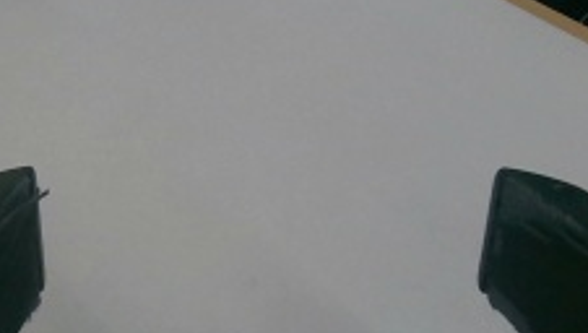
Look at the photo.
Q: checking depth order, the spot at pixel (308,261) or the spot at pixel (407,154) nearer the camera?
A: the spot at pixel (308,261)
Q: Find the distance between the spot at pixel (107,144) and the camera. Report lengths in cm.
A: 20.3cm
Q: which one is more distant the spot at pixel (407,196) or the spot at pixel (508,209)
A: the spot at pixel (407,196)
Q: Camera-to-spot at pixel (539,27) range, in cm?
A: 41.5cm
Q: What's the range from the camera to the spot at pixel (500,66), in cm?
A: 35.3cm
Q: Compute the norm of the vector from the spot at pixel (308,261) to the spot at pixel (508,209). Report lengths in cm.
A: 10.6cm
